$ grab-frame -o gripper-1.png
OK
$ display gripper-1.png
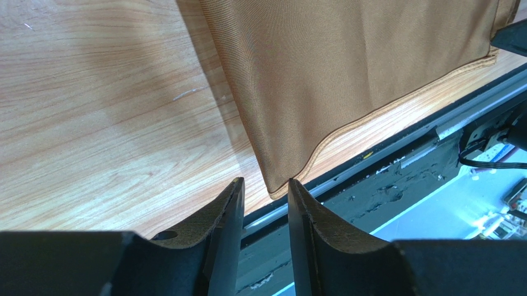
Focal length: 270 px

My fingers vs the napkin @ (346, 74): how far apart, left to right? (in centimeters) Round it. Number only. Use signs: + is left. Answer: -5
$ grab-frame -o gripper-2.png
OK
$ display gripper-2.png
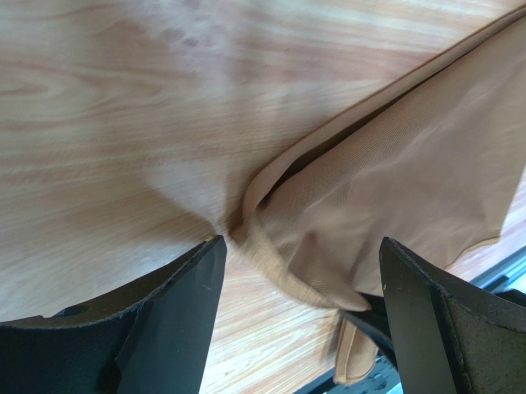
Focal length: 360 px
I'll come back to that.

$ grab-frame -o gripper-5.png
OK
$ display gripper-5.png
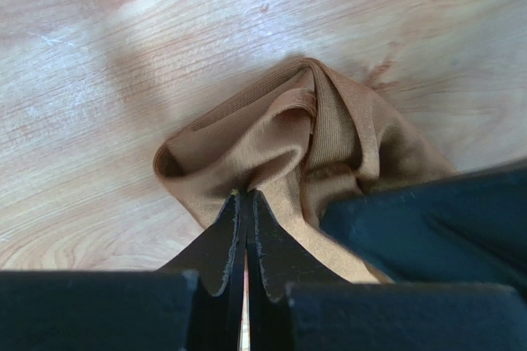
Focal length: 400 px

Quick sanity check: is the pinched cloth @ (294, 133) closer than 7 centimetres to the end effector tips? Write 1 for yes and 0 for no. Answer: 1
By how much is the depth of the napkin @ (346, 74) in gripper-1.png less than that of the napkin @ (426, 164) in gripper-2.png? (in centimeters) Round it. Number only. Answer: 5
